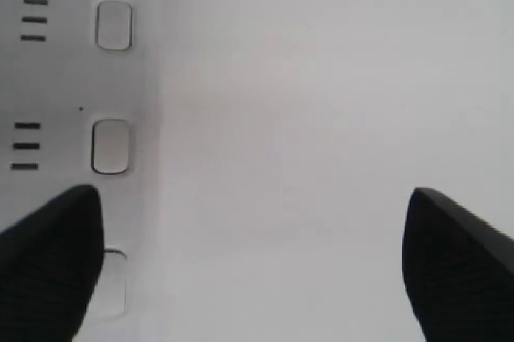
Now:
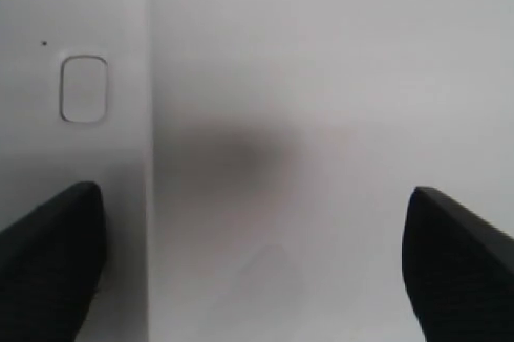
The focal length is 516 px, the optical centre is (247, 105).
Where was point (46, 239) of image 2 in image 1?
on the gripper
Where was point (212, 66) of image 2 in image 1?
[206, 250]
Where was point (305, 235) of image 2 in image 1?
out of view
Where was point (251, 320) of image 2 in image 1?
out of view
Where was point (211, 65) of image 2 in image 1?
[205, 249]
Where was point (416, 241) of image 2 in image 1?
on the gripper
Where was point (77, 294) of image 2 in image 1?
on the gripper
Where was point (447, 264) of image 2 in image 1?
on the gripper
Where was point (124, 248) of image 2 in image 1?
on the gripper
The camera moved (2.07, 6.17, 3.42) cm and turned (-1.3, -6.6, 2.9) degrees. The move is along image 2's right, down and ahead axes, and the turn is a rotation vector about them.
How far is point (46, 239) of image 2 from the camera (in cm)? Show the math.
In image 1: it moves with the camera, so can't triangulate
Depth: about 9.0 cm
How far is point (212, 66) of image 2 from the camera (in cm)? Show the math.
In image 1: (206, 250)
Lens distortion: small
With the camera's turn undone = (206, 250) rotated by (1.3, 6.6, -2.9) degrees = (273, 238)
Disparity in y = 238 - 66 = 172 px
Pixels from centre = 238 - 105 = 133 px
Depth = (focal length * move down - pixels from centre * move ahead) / disparity = (516 * 6.17 - 133 * 3.42) / 172 = (3183.72 - 454.86) / 172 = 2728.86 / 172 = 15.9 cm
